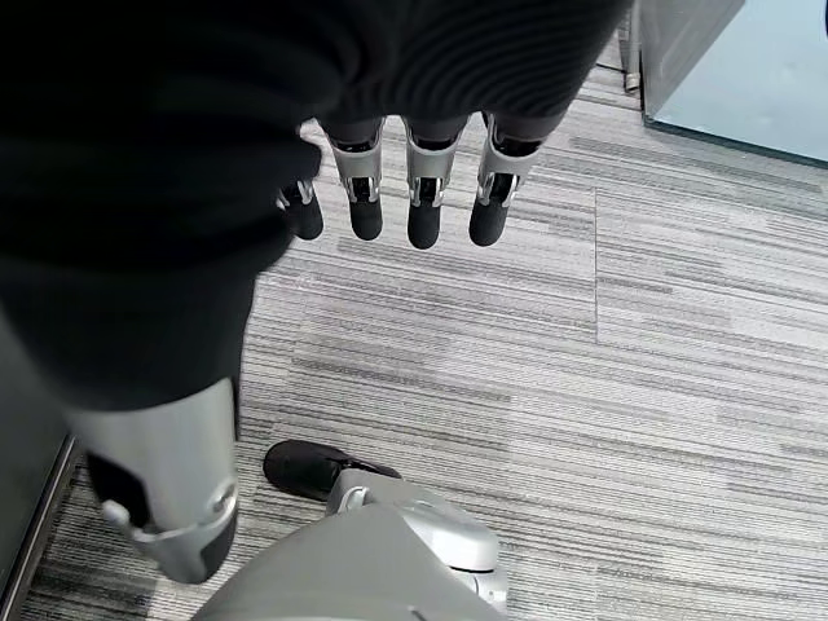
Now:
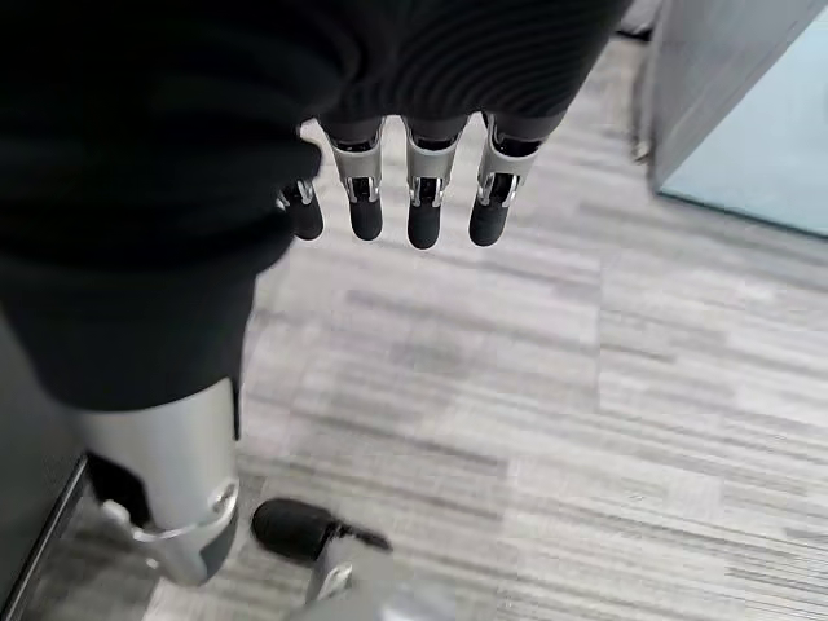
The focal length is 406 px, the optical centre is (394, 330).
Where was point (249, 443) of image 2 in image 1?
[253, 390]
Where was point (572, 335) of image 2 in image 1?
[569, 271]
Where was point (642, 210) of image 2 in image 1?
[635, 142]
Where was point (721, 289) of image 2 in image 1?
[715, 218]
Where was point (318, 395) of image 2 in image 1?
[319, 343]
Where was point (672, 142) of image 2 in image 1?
[660, 75]
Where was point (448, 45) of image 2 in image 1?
on the gripper
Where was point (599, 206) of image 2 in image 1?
[592, 141]
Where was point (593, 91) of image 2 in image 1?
hidden
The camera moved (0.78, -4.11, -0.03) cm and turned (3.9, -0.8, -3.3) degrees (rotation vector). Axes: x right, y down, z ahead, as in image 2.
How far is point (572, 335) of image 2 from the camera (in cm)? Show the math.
In image 1: (569, 271)
Lens distortion: small
Without the rotation = (569, 271) rotated by (-3.9, 0.8, 3.3) degrees = (577, 309)
Disparity in y = 309 - 335 = -26 px
Pixels from centre = 309 - 330 = -21 px
Depth = (focal length * move down - pixels from centre * move ahead) / disparity = (406 * (-4.11) - (-21) * (-0.03)) / (-26) = (-1668.66 - 0.63) / (-26) = -1669.29 / (-26) = 64.2 cm
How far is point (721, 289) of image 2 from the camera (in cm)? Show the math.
In image 1: (715, 218)
Lens distortion: small
Without the rotation = (715, 218) rotated by (-3.9, 0.8, 3.3) degrees = (725, 265)
Disparity in y = 265 - 289 = -24 px
Pixels from centre = 265 - 330 = -65 px
Depth = (focal length * move down - pixels from centre * move ahead) / disparity = (406 * (-4.11) - (-65) * (-0.03)) / (-24) = (-1668.66 - 1.95) / (-24) = -1670.61 / (-24) = 69.6 cm
